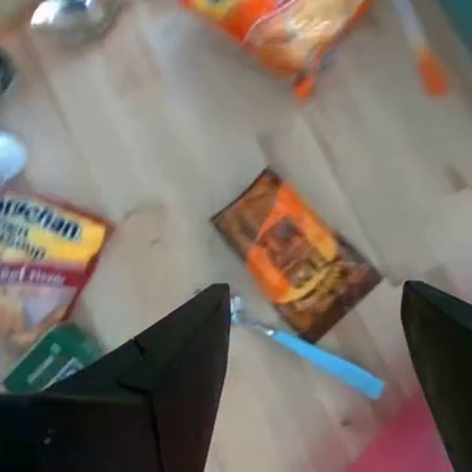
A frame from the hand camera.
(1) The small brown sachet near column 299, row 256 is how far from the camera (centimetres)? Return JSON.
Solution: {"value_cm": 32.1}
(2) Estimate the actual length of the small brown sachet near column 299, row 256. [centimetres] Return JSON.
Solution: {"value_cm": 11.9}
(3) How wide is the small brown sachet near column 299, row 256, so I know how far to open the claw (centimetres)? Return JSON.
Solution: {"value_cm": 6.8}
